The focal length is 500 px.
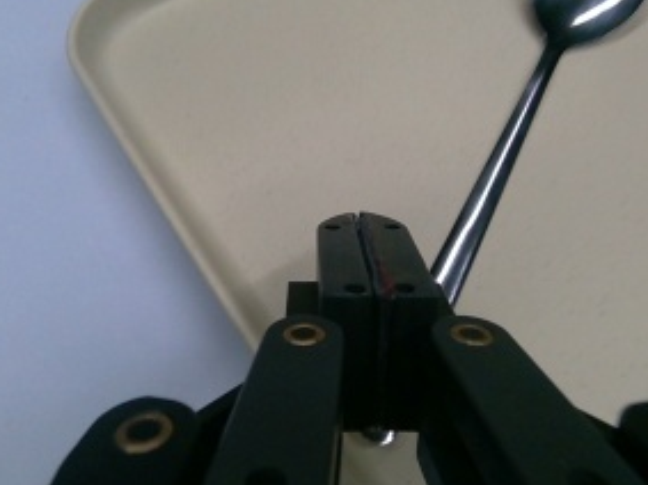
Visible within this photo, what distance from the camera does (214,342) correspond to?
12.4 cm

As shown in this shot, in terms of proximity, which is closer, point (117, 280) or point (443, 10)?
point (117, 280)

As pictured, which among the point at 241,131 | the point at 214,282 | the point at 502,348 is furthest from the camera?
the point at 241,131

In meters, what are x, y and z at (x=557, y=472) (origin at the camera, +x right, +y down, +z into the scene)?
(0.023, 0.022, 0.049)

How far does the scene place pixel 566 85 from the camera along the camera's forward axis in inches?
6.11

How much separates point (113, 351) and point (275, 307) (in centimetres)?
4.3

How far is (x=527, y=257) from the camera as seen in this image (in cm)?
13.0

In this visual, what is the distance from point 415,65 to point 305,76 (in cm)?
3.6

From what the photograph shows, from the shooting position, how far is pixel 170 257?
0.14 m

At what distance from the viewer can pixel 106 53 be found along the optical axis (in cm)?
16.5

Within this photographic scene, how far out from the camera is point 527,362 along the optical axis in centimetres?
6.7

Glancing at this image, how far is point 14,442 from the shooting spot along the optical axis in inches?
4.53

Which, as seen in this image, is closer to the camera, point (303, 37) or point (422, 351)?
point (422, 351)

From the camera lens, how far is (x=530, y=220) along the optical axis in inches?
5.30

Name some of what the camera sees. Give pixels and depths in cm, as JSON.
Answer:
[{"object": "spoon", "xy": [498, 163], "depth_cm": 14.3}, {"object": "tray", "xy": [122, 69], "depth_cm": 16.3}]

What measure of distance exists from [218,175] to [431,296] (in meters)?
0.09

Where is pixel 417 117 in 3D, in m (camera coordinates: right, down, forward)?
(0.028, -0.038, 0.151)

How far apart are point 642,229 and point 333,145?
86 millimetres
